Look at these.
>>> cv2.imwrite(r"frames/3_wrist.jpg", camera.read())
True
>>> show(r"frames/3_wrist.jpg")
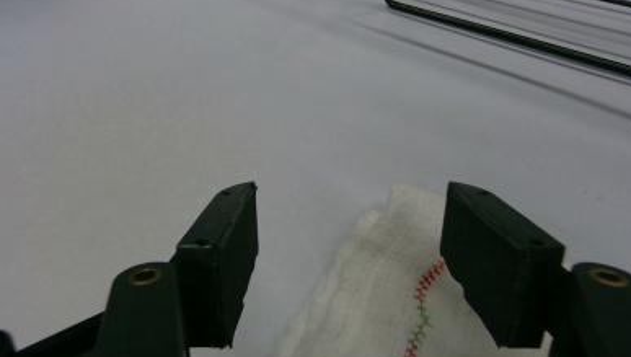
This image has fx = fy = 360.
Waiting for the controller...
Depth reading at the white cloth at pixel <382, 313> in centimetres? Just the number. 12.5
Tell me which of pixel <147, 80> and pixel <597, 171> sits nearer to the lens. pixel <597, 171>
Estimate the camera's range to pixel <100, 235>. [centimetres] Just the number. 16.5
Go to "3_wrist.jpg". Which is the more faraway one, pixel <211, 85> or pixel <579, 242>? pixel <211, 85>
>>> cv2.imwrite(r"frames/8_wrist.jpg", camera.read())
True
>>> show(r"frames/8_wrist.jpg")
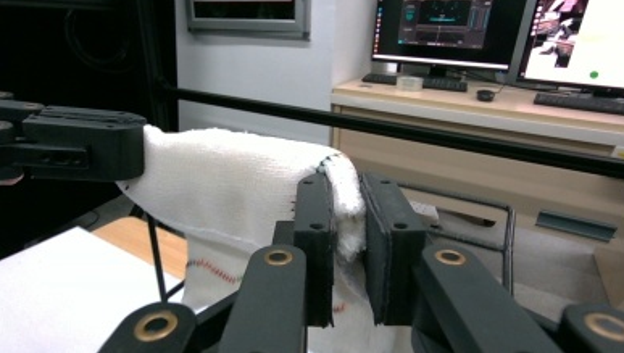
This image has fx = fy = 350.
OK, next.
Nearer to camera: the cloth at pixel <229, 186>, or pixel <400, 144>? cloth at pixel <229, 186>
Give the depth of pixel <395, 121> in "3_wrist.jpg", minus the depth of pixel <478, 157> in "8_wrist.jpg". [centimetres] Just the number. -107.4
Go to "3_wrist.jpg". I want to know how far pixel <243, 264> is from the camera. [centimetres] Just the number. 8.5
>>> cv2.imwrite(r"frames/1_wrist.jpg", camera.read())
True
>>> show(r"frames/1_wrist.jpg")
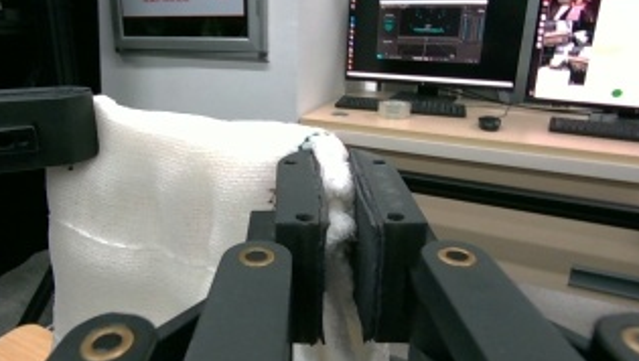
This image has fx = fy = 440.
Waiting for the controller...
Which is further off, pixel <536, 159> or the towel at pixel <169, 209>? pixel <536, 159>
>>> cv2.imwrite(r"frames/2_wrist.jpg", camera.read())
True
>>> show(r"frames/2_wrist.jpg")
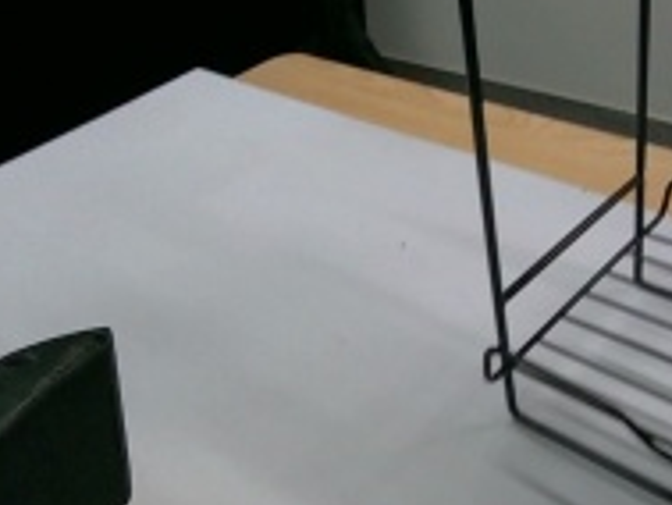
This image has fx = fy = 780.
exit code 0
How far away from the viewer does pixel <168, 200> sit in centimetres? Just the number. 54.0
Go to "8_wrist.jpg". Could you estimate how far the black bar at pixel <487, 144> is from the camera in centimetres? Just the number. 89.4
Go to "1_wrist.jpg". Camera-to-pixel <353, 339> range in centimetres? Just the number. 9.8
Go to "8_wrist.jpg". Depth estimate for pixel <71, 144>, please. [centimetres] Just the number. 13.4
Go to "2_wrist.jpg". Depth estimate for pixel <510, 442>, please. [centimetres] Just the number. 31.1
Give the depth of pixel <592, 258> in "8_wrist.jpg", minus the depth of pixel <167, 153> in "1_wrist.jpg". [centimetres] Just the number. 147.4
